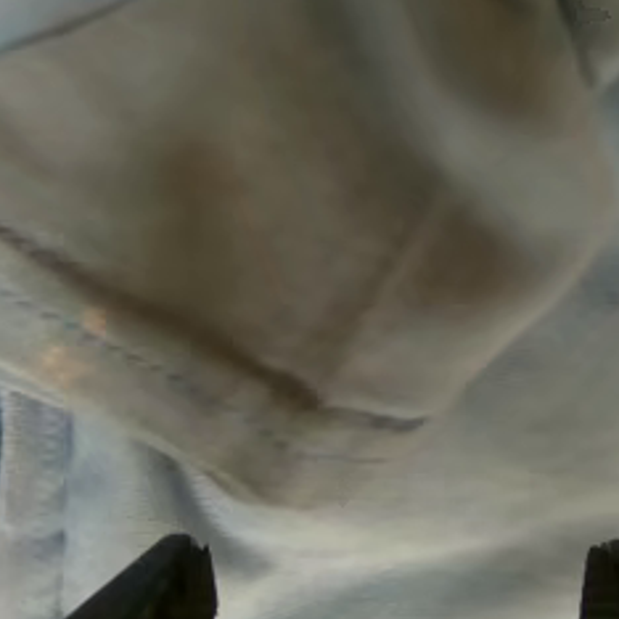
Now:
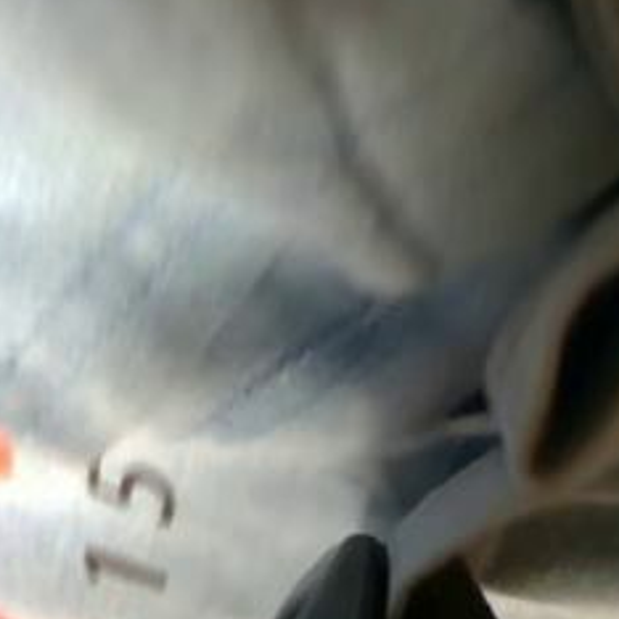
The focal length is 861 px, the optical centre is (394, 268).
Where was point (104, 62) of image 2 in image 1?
out of view
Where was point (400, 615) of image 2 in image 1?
on the gripper
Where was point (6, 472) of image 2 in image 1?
out of view
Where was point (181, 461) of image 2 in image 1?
out of view
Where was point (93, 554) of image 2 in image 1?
out of view
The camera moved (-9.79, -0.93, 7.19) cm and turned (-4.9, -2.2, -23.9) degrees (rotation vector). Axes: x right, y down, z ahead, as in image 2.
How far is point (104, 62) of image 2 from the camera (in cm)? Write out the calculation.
In image 1: out of view, so can't triangulate
Depth ≈ 8.1 cm
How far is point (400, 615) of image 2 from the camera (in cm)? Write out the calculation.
In image 1: it moves with the camera, so can't triangulate
Depth ≈ 7.9 cm
